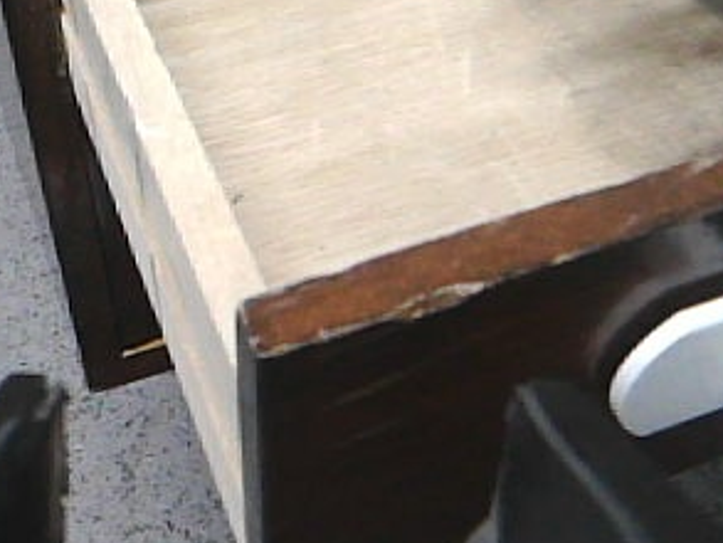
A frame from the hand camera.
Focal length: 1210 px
viewer distance to pixel x=230, y=435:
189 mm
viewer distance to pixel x=272, y=502:
175 mm
viewer distance to pixel x=186, y=450:
362 mm
